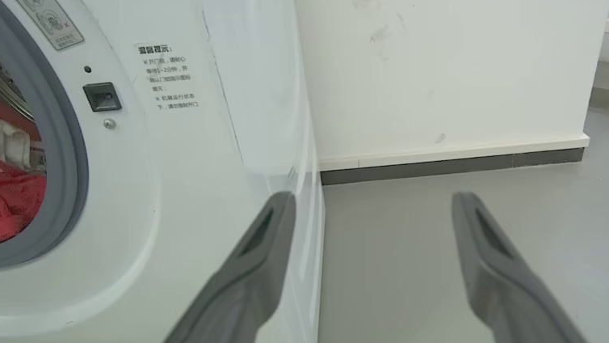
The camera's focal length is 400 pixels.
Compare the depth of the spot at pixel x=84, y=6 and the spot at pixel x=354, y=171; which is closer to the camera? the spot at pixel x=84, y=6
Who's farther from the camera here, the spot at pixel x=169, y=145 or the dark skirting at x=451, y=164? the dark skirting at x=451, y=164
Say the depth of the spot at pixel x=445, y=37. about 83.5 cm
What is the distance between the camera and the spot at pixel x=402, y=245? about 82.7 cm
